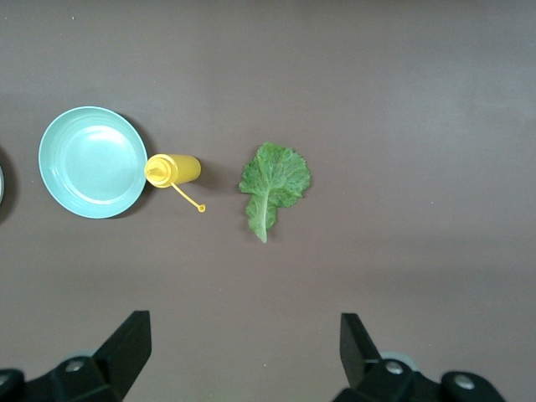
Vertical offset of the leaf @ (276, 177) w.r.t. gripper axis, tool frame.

up: 0.055 m

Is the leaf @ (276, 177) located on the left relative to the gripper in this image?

no

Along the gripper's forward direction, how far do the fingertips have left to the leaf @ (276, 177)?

0.421 m

